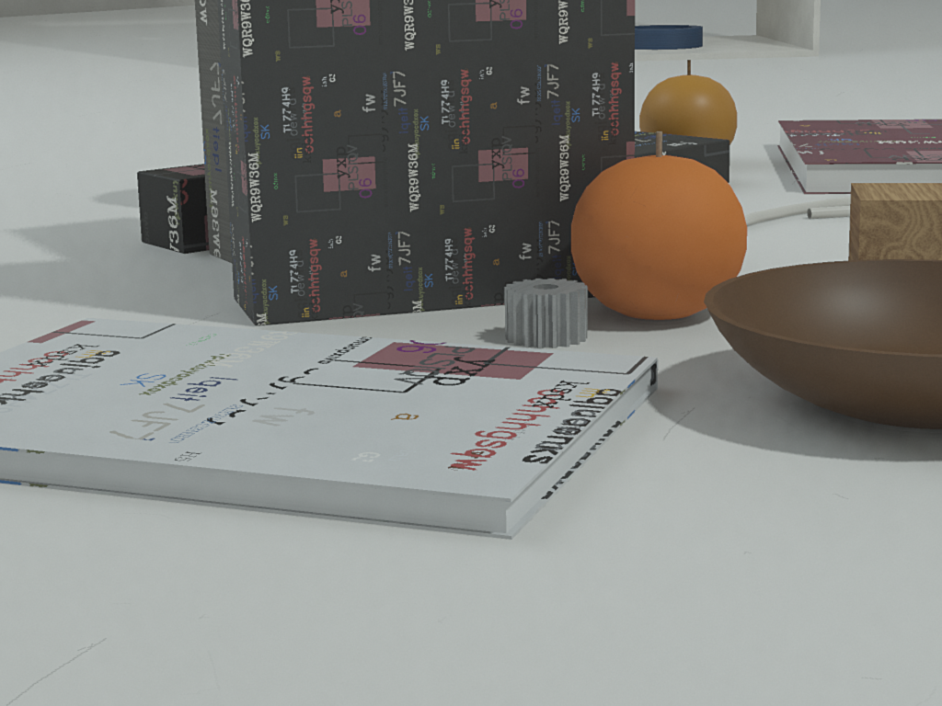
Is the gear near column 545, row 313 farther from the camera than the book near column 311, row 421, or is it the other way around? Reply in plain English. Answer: That's the gear.
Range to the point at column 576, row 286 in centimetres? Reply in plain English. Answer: 66.8 centimetres.
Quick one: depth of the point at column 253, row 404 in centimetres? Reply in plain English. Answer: The camera is 54.7 centimetres from the point at column 253, row 404.
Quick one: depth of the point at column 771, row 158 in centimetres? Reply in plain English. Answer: Approximately 116.5 centimetres.
